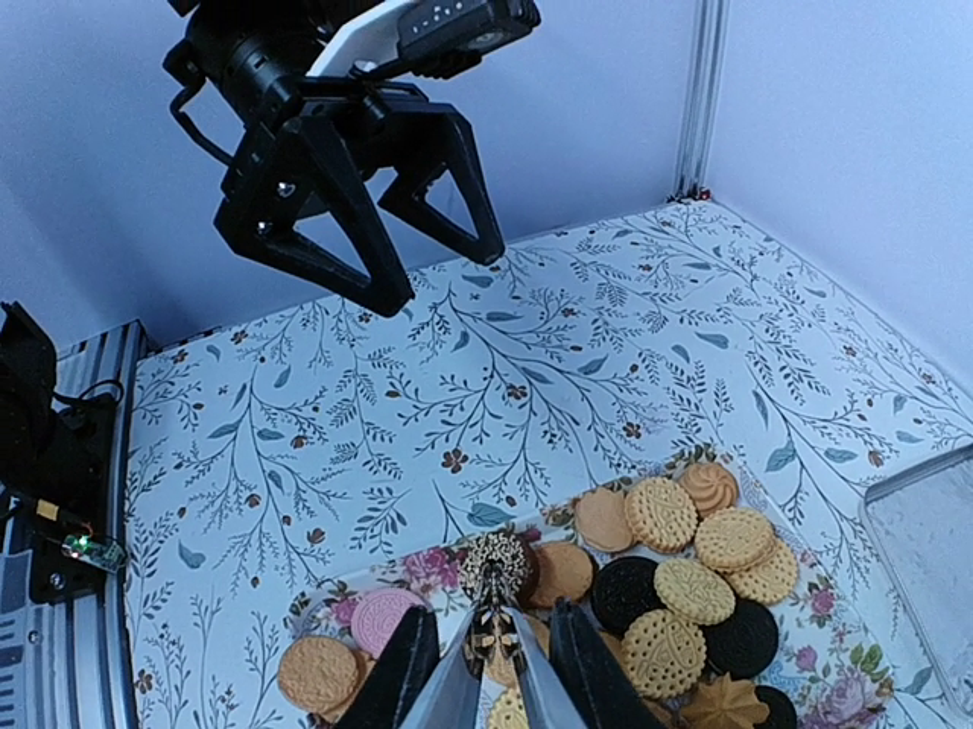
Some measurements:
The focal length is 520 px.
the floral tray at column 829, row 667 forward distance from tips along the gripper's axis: 5.7 cm
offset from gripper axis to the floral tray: 19.3 cm right, 16.1 cm down
